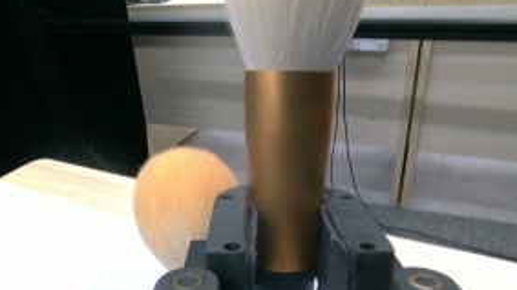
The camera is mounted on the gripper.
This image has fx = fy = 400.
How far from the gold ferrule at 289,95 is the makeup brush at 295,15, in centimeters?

1.5 centimeters

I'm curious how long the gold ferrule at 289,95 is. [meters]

0.045 meters

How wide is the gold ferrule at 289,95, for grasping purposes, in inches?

0.7 inches

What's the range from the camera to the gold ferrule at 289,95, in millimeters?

83 millimeters

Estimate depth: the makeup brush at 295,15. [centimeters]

7.7 centimeters

